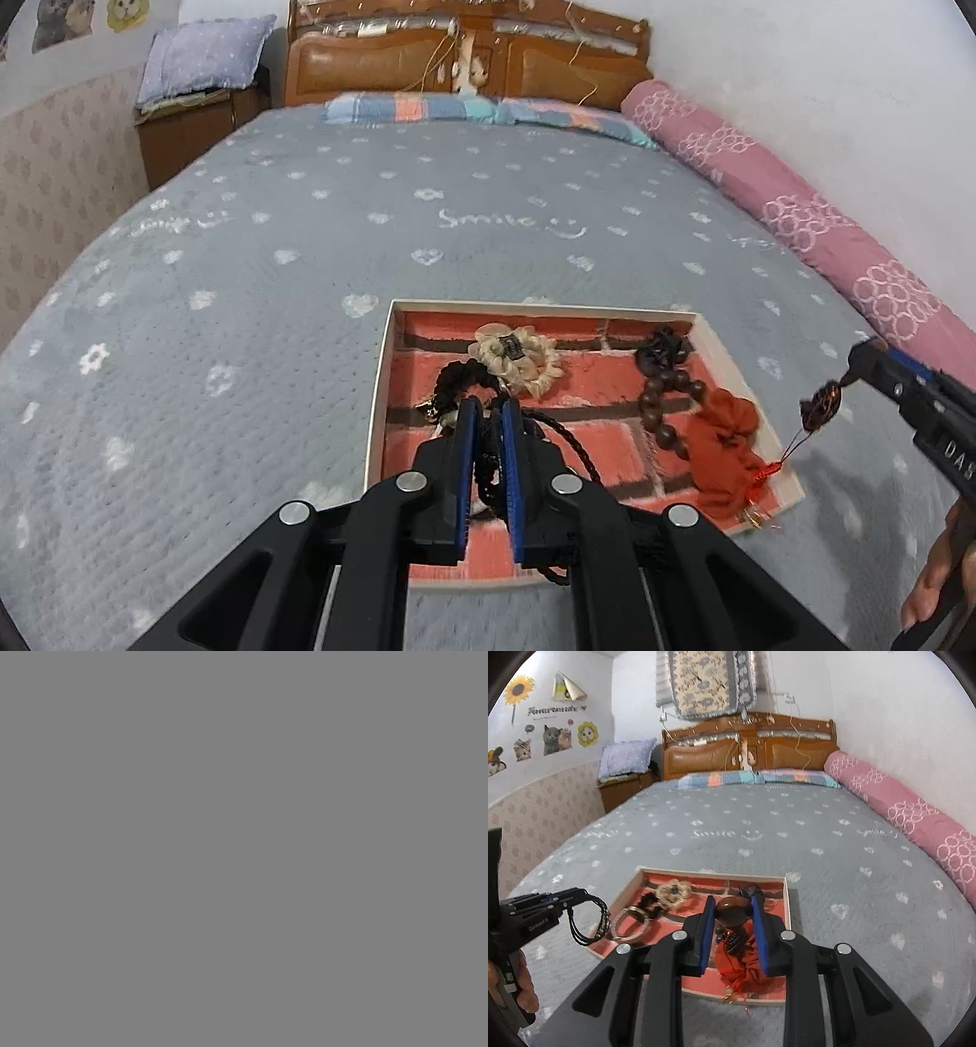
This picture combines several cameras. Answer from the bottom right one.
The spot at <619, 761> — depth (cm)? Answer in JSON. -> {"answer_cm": 150.7}
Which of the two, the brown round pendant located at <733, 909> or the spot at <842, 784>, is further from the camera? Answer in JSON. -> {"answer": "spot at <842, 784>"}
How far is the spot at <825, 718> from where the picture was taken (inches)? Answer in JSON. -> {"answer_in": 55.0}
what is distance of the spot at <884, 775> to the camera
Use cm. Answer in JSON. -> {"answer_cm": 81.5}
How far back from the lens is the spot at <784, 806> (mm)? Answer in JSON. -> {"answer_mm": 859}
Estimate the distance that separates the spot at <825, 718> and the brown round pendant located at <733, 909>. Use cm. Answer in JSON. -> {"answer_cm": 212.9}
